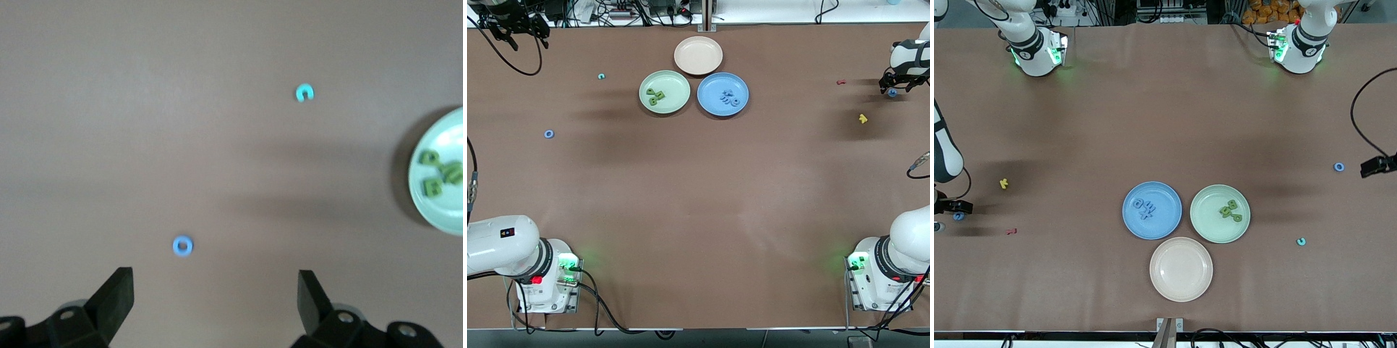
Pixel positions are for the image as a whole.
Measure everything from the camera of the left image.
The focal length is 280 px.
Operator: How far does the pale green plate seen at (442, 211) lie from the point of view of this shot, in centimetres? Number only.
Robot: 44.2
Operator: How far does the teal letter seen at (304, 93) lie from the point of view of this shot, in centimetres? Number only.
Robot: 42.3
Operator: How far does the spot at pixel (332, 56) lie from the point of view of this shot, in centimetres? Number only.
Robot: 41.2
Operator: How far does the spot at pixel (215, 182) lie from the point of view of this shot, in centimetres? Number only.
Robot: 45.0
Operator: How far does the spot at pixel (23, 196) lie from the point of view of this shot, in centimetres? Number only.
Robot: 45.9
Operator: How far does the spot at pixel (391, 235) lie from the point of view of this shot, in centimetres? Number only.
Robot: 46.1
